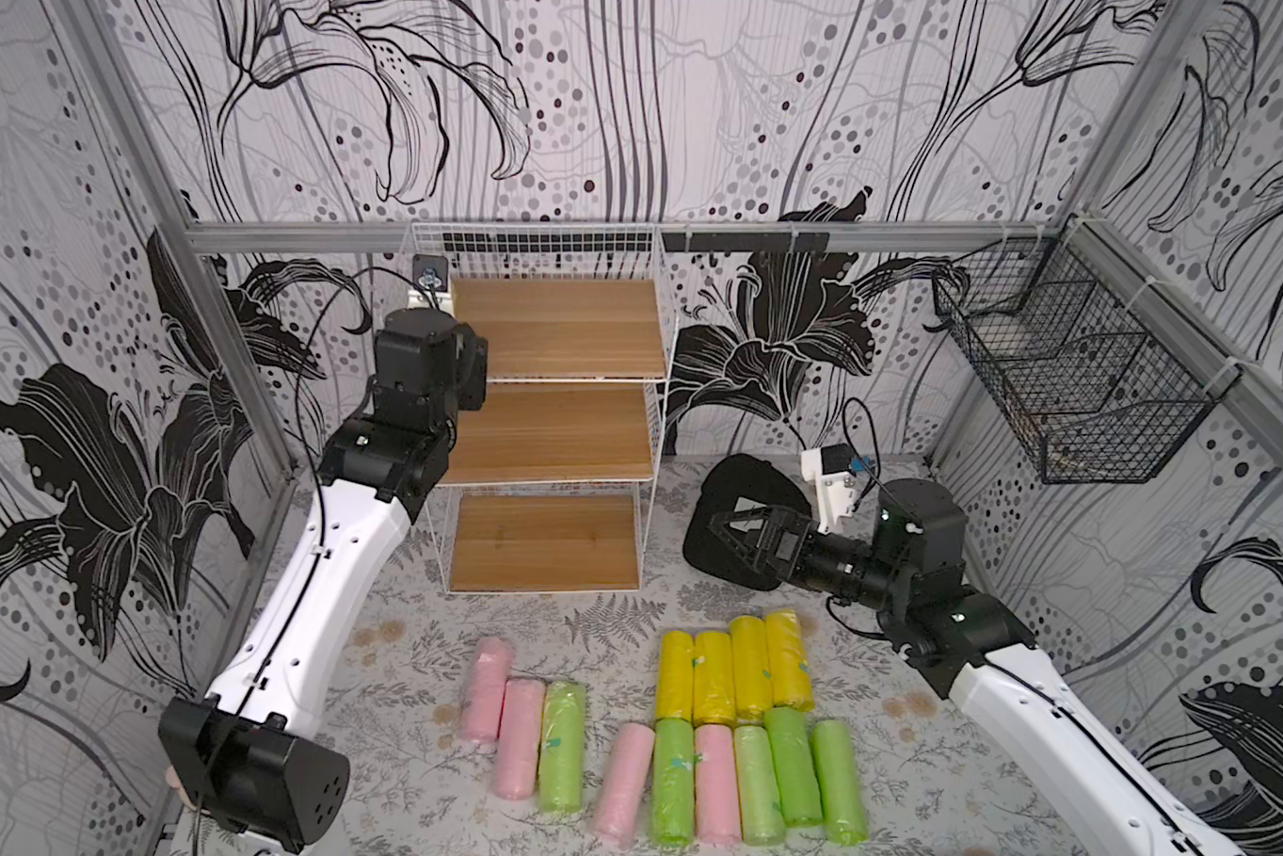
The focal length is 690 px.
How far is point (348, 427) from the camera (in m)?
0.538
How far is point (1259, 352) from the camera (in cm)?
68.7
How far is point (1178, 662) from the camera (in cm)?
77.8
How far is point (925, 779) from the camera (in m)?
0.872
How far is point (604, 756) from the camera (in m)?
0.892
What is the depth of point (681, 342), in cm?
109.0
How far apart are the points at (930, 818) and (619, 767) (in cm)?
38.6
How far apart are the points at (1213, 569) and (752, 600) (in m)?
0.524
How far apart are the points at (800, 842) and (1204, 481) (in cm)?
60.1
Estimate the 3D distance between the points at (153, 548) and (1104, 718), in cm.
125.1
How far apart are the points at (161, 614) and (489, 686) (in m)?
0.450
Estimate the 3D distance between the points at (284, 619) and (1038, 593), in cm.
104.1
